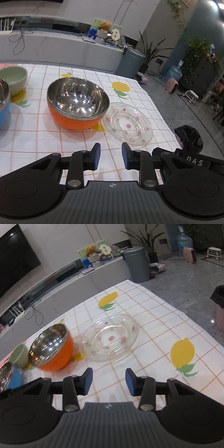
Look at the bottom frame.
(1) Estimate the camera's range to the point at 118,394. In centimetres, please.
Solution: 20.3 cm.
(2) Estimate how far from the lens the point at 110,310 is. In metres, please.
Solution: 0.386 m.
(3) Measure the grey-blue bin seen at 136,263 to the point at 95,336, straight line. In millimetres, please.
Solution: 1194 mm.
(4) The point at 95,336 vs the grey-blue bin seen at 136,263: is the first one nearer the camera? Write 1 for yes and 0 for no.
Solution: 1
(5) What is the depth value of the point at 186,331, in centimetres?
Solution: 23.7 cm.
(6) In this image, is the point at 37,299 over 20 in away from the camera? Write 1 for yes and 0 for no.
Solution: 1
